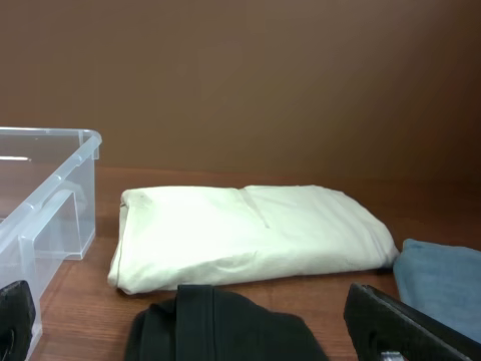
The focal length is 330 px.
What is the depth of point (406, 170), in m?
0.623
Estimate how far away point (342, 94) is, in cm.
56.5
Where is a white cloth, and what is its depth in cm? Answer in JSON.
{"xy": [207, 236], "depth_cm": 37.0}
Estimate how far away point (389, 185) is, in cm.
60.4
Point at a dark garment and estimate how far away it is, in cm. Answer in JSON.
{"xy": [205, 326], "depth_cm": 25.0}
